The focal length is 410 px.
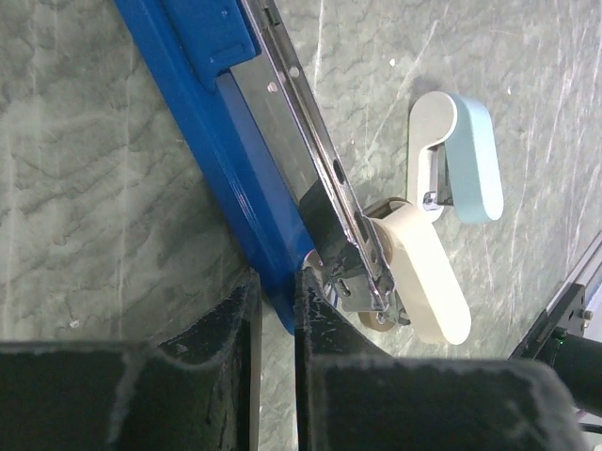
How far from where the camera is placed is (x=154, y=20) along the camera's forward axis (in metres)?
0.11

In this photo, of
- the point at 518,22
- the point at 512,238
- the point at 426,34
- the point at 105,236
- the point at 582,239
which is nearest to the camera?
the point at 105,236

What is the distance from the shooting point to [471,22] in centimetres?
24.3

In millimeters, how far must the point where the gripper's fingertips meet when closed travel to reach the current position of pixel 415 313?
64

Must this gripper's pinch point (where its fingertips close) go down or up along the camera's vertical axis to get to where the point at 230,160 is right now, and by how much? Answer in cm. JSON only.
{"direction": "up", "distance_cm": 3.8}

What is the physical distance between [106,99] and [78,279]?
52 millimetres

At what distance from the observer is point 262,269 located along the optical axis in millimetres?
138

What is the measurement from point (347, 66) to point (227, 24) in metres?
0.08

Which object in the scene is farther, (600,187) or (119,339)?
(600,187)

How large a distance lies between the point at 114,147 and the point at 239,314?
0.06m

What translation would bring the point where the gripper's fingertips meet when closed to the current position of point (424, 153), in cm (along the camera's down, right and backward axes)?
(-5.5, 7.0, -5.9)

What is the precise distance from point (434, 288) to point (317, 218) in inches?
2.60

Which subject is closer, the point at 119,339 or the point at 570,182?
the point at 119,339

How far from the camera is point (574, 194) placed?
406 millimetres

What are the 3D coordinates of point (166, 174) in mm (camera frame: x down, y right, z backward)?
(-16, -43, -130)

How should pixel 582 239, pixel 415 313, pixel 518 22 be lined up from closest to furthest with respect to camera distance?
pixel 415 313, pixel 518 22, pixel 582 239

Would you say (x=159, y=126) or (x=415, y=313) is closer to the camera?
(x=159, y=126)

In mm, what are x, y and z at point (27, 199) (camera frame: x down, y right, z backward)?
(-7, -72, -106)

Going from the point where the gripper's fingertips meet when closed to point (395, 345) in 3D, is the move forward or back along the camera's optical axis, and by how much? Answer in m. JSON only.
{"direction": "forward", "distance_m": 0.076}

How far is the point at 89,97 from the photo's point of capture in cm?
11.3

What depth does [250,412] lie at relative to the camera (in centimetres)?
8.4

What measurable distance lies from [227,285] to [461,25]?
0.664 feet

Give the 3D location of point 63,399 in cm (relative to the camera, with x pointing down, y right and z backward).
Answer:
(1.4, -1.8, -3.1)

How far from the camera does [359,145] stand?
0.618 ft

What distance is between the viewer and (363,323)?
203mm

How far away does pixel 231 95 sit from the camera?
0.12m
